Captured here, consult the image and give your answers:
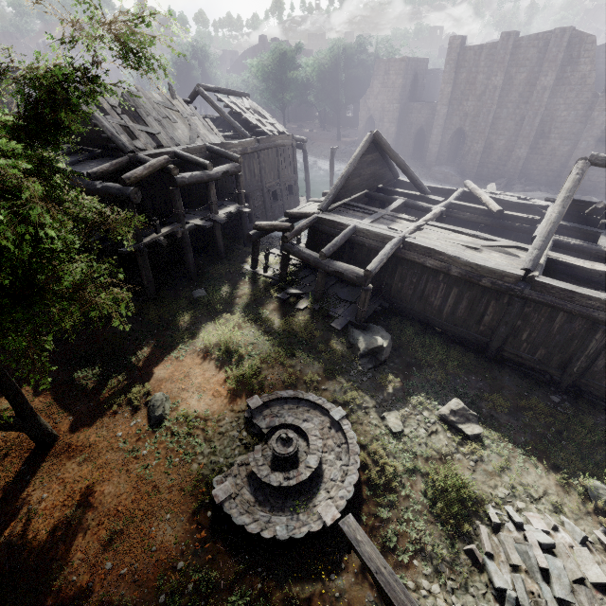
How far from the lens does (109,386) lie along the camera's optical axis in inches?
419

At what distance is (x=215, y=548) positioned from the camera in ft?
23.5

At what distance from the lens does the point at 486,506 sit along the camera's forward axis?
26.2ft

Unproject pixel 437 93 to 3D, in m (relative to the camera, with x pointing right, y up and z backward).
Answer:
(20.71, 32.19, -46.50)

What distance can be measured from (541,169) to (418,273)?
29.5m

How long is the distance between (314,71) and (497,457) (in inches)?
1967

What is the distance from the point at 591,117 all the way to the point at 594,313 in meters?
29.1

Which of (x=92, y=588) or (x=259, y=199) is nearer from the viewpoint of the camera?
(x=92, y=588)

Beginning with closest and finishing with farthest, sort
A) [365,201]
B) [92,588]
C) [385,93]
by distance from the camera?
[92,588] → [365,201] → [385,93]

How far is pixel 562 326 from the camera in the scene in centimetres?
1023

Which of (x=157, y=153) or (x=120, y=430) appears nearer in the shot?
(x=120, y=430)

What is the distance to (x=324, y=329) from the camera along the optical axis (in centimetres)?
1312

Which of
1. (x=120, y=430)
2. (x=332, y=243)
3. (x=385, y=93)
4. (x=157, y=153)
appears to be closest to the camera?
(x=120, y=430)

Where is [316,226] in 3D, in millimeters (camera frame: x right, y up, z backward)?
(690, 3832, -15234)

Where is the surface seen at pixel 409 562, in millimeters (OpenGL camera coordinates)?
(2473, -6035, -7035)

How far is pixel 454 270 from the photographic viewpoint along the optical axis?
11.8 meters

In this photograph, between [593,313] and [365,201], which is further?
[365,201]

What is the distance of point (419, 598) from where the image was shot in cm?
655

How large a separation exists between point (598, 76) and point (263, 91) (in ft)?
135

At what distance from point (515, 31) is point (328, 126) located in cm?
3529

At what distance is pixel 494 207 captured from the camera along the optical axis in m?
15.3

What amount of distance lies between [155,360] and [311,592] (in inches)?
349

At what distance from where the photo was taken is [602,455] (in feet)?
29.6
